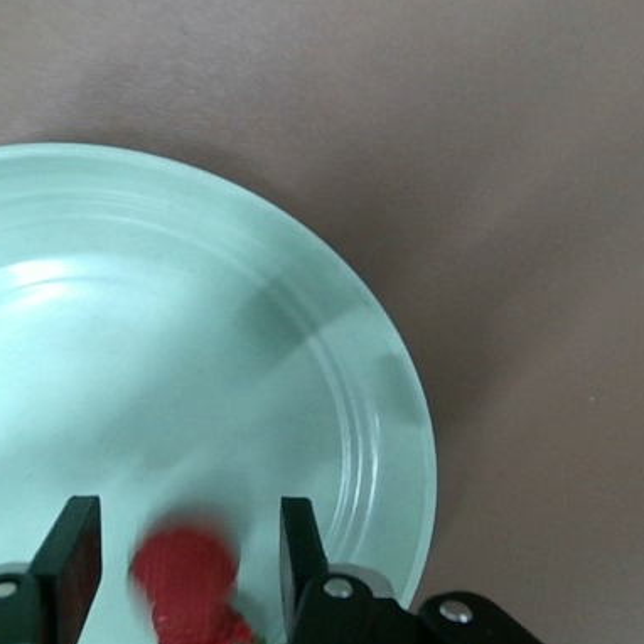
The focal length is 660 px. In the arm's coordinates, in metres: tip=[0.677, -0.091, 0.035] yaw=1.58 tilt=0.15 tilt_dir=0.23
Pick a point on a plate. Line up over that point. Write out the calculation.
Plate: pixel (12, 329)
Where the gripper would land: (191, 463)
Offset right in the image ≈ -0.050 m
Offset up in the image ≈ 0.044 m
Image right, in the arm's axes = (cos(yaw), sin(yaw)) = (cos(1.58), sin(1.58)) = (-0.009, 1.000)
Image up, in the arm's axes = (-sin(yaw), cos(yaw)) = (-1.000, -0.009)
Move = offset right · image right + offset up · image up = -0.050 · (-0.009, 1.000) + 0.044 · (-1.000, -0.009) = (-0.044, -0.050) m
Target = tip + move = (0.677, -0.091) + (-0.044, -0.050) = (0.633, -0.141) m
Length of the move = √((-0.044)² + (-0.050)²) = 0.067 m
Lined up already (within 0.02 m)? 0.067 ≥ 0.02, so no
